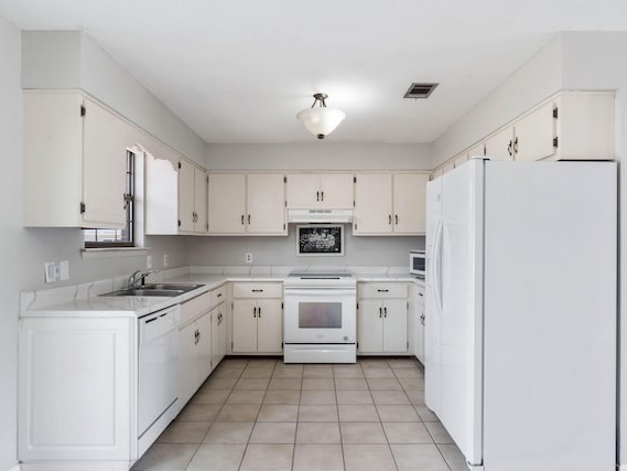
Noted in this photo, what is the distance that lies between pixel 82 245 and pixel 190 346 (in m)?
1.06

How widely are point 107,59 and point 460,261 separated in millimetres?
2416

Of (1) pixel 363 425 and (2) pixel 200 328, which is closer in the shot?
(1) pixel 363 425

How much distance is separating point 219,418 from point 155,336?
0.89 m

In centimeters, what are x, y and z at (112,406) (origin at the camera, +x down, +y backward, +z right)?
(90, -211, -106)

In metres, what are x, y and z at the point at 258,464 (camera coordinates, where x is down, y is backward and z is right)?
(1.32, -2.29, -0.32)

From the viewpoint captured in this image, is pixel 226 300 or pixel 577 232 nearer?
pixel 577 232

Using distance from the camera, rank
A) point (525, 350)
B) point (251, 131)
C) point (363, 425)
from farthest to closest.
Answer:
point (251, 131)
point (363, 425)
point (525, 350)

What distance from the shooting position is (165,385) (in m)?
2.56

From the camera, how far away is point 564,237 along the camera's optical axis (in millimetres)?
2060

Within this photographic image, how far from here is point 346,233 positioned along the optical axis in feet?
15.9

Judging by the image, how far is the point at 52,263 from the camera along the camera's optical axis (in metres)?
2.35

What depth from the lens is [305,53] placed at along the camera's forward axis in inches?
95.0

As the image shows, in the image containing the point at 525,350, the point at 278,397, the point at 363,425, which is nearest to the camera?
the point at 525,350

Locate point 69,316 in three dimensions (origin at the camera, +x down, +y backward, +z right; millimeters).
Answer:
(425, -2122, -1285)

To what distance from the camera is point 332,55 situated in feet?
8.00

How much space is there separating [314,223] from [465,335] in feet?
9.33

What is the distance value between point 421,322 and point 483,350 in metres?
1.98

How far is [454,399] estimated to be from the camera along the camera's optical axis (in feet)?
7.58

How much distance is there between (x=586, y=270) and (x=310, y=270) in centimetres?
312

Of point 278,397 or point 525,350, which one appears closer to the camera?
point 525,350

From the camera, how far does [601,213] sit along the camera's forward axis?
2.07 meters

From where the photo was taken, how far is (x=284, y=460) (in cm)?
232
